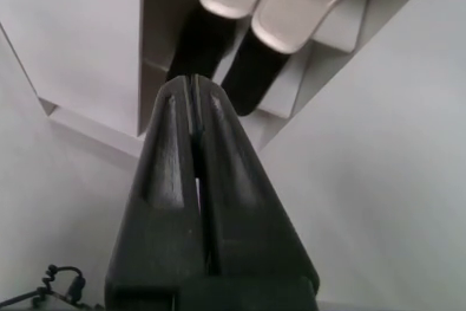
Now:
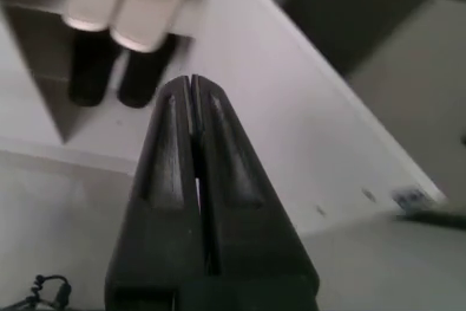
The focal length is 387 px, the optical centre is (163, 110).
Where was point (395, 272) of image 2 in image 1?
out of view
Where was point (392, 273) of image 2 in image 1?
out of view
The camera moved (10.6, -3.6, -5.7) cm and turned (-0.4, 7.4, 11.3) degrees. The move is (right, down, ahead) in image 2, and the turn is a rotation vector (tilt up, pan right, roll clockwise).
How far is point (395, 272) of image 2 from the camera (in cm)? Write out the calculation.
Match in image 1: out of view, so can't triangulate
Depth by eye ~ 103.3 cm
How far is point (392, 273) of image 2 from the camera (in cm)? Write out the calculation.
Match in image 1: out of view, so can't triangulate
Depth by eye ~ 103.1 cm
